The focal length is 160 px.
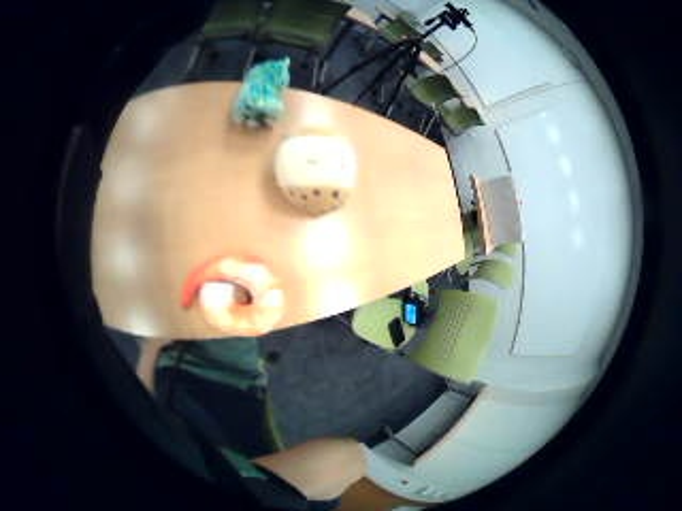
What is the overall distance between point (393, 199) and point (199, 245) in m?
0.39

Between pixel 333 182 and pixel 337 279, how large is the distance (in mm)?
166

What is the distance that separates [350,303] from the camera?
0.962 feet

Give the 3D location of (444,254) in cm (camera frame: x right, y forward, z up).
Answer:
(32.2, 47.8, -2.8)

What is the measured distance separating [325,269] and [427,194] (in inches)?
15.23

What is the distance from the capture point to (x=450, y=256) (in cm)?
50.3

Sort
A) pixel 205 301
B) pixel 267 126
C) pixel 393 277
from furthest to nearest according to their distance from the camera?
pixel 393 277, pixel 267 126, pixel 205 301

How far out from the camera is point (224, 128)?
18.5 cm

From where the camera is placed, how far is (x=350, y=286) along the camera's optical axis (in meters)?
0.29

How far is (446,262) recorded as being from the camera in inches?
19.11

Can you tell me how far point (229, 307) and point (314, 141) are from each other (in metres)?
0.24

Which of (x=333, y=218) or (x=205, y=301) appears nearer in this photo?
(x=205, y=301)

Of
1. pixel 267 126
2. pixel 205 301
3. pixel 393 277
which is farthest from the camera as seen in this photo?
pixel 393 277

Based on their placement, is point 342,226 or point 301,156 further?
point 342,226

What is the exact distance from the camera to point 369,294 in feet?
1.04

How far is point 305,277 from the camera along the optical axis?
25.3 cm

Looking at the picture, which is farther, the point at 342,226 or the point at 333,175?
the point at 342,226

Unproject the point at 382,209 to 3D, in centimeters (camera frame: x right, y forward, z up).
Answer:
(8.0, 34.6, 8.0)

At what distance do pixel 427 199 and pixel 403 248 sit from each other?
0.19 metres

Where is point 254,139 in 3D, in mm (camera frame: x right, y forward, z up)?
(-153, 213, 179)

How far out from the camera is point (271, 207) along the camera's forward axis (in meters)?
0.23

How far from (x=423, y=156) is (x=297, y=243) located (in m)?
0.49

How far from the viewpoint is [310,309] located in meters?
0.25
